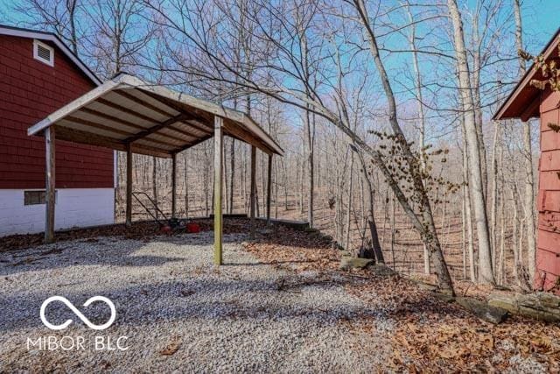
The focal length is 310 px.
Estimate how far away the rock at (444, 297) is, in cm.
387.7
